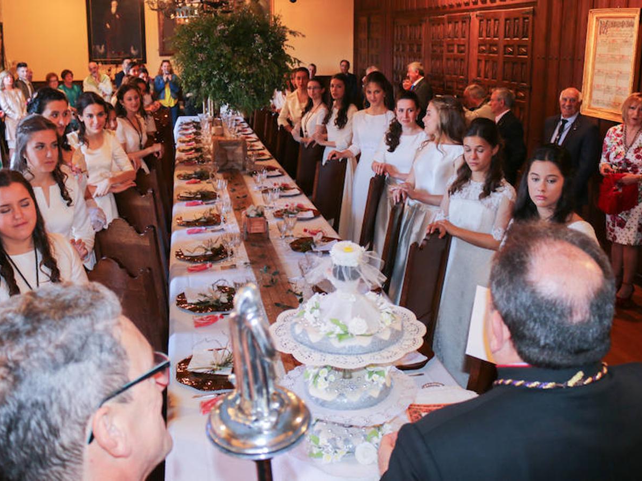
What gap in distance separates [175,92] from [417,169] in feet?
35.0

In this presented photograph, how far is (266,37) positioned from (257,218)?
256 cm

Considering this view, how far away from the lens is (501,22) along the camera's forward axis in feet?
29.5

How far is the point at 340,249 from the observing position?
6.87 ft

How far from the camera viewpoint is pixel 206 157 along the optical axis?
7.14 m

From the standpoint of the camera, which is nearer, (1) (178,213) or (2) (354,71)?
(1) (178,213)

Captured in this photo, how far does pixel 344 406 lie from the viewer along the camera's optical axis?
1.98 m

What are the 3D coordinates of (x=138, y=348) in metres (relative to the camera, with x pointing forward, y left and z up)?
(1.22, 0.33, -0.20)

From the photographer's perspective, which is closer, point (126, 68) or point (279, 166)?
point (279, 166)

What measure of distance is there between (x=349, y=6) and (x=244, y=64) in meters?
11.3

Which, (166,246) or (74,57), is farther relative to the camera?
(74,57)

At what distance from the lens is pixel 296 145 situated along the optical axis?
310 inches

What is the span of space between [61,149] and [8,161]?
8.19m

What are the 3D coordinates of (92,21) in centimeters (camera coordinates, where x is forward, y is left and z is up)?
(1761, 606, 583)

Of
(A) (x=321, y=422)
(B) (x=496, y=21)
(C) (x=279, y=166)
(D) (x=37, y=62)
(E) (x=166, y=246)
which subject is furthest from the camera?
(D) (x=37, y=62)

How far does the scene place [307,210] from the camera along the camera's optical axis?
478cm

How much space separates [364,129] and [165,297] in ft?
11.1

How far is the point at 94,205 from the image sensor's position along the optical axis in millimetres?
4137

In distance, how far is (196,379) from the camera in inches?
94.4

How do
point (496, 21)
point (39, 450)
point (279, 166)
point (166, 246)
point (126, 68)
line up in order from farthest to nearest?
point (126, 68) > point (496, 21) > point (279, 166) > point (166, 246) > point (39, 450)

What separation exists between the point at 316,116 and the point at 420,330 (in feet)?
18.1

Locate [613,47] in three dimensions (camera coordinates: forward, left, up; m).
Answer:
(6.44, -2.75, 1.82)

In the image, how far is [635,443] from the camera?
137 cm
